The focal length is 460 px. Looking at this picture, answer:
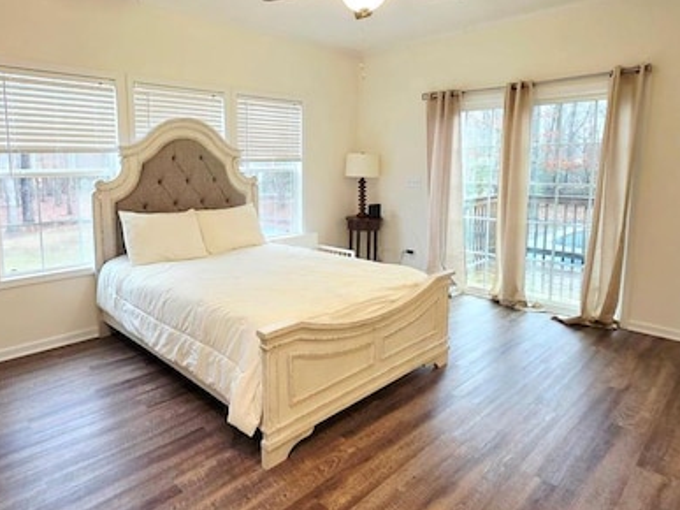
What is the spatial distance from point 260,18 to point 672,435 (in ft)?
13.0

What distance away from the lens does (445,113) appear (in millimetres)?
4624

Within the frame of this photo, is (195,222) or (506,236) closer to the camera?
(195,222)

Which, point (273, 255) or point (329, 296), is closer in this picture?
point (329, 296)

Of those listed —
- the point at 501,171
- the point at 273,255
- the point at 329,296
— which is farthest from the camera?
the point at 501,171

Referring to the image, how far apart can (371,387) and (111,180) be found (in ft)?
7.88

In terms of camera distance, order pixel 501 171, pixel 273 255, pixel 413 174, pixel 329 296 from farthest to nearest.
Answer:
pixel 413 174
pixel 501 171
pixel 273 255
pixel 329 296

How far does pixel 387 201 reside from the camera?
5.37 metres

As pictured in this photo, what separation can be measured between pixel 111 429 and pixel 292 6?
326cm

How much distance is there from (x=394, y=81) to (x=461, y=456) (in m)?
3.95

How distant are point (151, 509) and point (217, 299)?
3.21 ft

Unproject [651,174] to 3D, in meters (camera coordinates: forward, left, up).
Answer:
(3.76, -2.32, 0.63)

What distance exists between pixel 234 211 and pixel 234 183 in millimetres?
358

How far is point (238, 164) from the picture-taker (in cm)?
416

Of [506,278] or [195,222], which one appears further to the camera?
[506,278]

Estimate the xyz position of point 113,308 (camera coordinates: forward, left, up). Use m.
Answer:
(3.16, 1.65, -0.38)

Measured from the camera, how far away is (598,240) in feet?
13.0

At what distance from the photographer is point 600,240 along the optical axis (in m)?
3.98

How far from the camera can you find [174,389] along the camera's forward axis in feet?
9.05

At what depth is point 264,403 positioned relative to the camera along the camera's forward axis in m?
2.07

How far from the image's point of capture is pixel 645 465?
7.69ft

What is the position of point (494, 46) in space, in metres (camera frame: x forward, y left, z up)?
(4.31, -1.40, 1.95)

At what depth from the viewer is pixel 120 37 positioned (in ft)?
10.5
